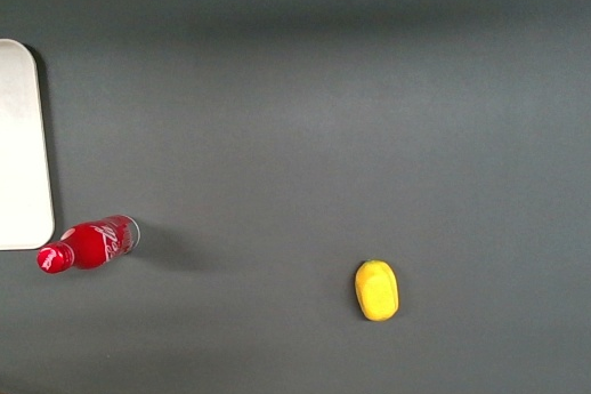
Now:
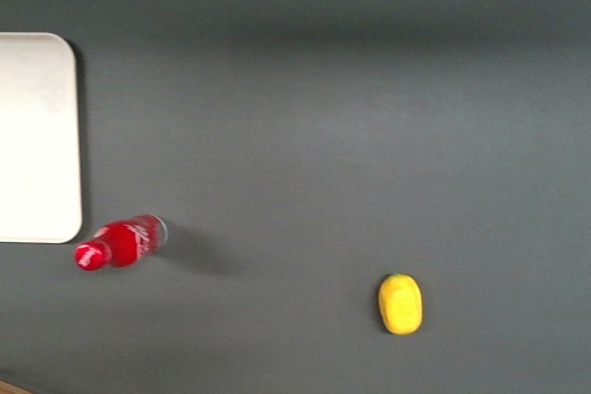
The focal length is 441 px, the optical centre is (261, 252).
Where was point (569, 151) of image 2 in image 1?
[538, 127]
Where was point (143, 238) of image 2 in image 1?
[110, 238]
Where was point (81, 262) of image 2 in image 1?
[44, 265]
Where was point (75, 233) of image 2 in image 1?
[49, 237]
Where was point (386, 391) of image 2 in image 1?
[369, 382]
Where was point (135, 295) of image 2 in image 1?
[112, 296]
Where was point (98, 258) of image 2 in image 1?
[60, 261]
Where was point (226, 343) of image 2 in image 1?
[206, 339]
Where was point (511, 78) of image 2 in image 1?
[474, 56]
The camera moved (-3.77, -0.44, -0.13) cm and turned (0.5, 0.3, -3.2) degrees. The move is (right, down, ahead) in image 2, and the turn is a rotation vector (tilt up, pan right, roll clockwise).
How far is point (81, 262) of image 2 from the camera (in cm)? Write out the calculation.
Same point in image 1: (44, 265)
Lens distortion: small
With the camera's turn undone = (44, 265) rotated by (-0.5, -0.3, 3.2) degrees = (41, 257)
Disparity in x = 41 - 81 = -40 px
Pixels from centre = 41 - 261 = -220 px
Depth = (focal length · move right - pixels from centre · move ahead) / disparity = (441 · (-3.77) - (-220) · (-0.13)) / (-40) = (-1662.57 - 28.6) / (-40) = -1691.17 / (-40) = 42.3 cm
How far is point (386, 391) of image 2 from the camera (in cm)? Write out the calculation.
Same point in image 1: (369, 382)
Lens distortion: small
With the camera's turn undone = (369, 382) rotated by (-0.5, -0.3, 3.2) degrees = (359, 392)
Disparity in x = 359 - 386 = -27 px
Pixels from centre = 359 - 261 = 98 px
Depth = (focal length · move right - pixels from centre · move ahead) / disparity = (441 · (-3.77) - 98 · (-0.13)) / (-27) = (-1662.57 - (-12.74)) / (-27) = -1649.83 / (-27) = 61.1 cm
